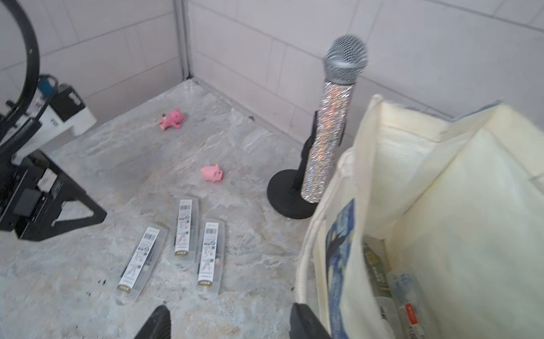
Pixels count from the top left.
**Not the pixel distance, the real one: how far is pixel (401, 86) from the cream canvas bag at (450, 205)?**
8.4 inches

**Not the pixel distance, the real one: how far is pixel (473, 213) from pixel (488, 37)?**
8.7 inches

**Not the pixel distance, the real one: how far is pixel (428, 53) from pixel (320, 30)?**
7.2 inches

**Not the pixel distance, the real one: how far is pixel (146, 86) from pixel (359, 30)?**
23.2 inches

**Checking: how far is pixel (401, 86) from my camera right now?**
19.1 inches

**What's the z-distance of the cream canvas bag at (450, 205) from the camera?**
14.4 inches

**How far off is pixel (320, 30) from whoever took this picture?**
20.0 inches

